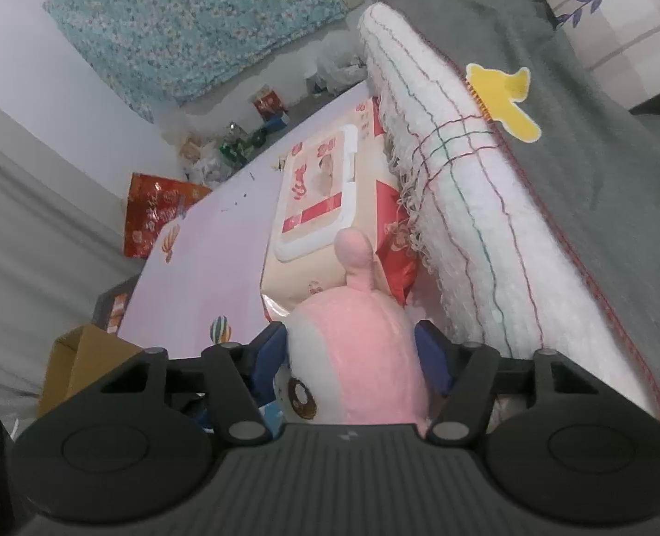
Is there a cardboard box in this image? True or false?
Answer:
true
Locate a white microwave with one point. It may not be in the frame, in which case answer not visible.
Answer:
not visible
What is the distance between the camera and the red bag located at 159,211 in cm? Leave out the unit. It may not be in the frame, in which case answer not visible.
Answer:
151.8
